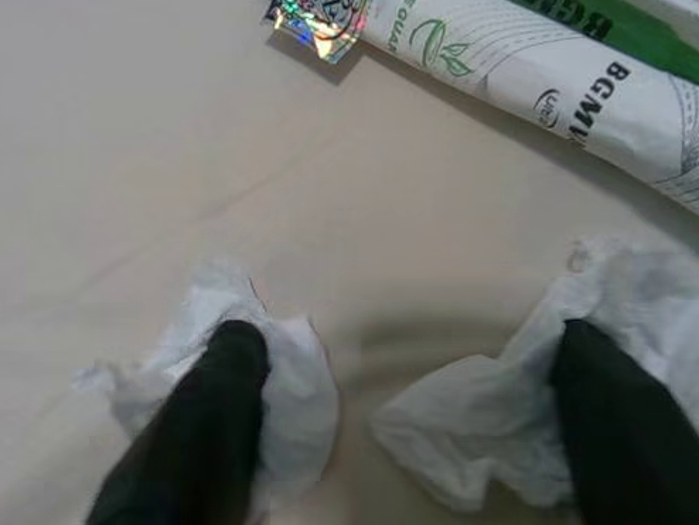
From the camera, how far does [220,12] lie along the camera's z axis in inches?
5.17

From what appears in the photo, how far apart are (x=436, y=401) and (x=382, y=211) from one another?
0.04 m

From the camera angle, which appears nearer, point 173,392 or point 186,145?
point 173,392

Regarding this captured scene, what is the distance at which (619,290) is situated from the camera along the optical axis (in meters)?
0.09

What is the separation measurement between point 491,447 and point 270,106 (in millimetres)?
81

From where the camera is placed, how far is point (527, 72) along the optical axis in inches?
4.03

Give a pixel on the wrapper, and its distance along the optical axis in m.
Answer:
(546,50), 0.102 m

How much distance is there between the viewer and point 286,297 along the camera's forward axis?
11.0 cm

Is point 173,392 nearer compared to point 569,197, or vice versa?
point 173,392

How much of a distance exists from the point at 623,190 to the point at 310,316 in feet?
0.21

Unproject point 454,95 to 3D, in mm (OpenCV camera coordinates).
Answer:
(22, -34, 119)

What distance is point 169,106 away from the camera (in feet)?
0.41

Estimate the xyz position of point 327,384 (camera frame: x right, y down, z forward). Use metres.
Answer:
(-0.004, 0.021, 0.099)

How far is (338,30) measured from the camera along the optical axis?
11.8 cm

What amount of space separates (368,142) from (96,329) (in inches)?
2.57

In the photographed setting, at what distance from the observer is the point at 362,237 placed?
11.2cm

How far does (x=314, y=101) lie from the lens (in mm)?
123
